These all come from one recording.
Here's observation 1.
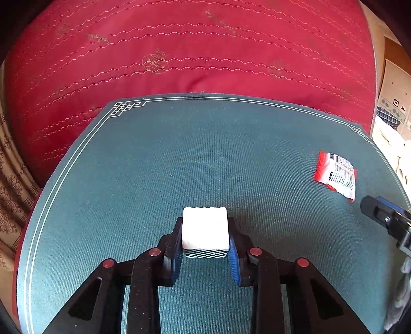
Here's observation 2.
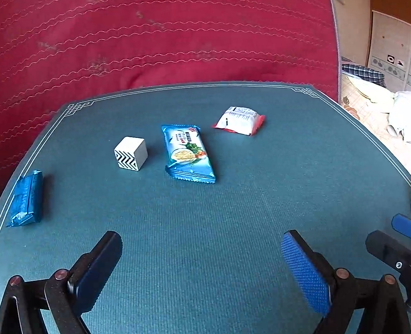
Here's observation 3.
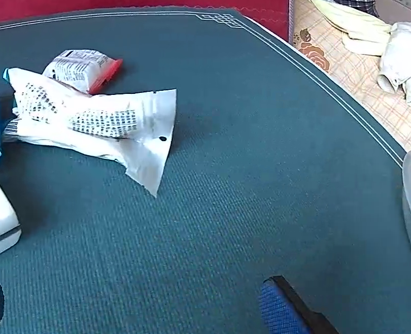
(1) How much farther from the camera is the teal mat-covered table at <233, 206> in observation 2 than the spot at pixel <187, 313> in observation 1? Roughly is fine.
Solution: 117 mm
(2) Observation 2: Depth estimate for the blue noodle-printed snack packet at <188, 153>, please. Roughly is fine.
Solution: 234 mm
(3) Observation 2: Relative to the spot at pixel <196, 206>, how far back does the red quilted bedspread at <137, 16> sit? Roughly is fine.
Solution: 207 mm
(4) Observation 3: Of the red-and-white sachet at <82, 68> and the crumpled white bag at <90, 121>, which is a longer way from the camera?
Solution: the red-and-white sachet
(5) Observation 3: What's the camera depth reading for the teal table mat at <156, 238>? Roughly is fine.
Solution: 187 mm
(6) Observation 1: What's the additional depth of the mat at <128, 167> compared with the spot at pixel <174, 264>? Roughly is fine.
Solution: 100 mm
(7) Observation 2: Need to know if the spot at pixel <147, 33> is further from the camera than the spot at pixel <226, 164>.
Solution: yep
